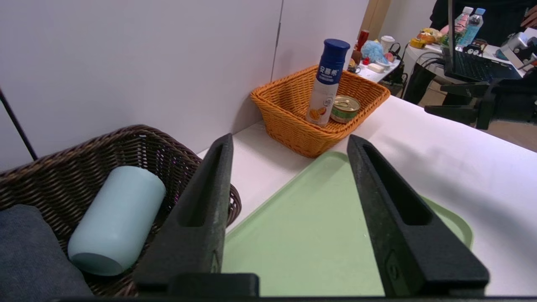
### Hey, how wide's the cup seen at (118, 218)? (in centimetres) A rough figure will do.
About 7 cm across.

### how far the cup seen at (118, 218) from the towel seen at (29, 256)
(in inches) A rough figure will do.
About 3 in apart.

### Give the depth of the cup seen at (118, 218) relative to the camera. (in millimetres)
It's about 280 mm away.

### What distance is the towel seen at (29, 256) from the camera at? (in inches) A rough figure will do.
Looks like 9 in.

